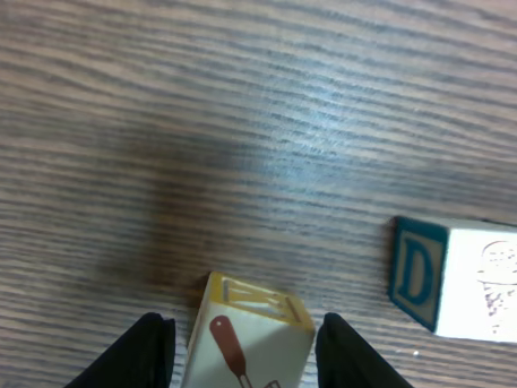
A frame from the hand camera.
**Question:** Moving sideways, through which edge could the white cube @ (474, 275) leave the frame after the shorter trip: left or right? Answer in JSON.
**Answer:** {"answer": "right"}

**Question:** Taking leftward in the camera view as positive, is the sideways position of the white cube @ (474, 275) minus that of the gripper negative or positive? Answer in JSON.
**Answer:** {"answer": "negative"}

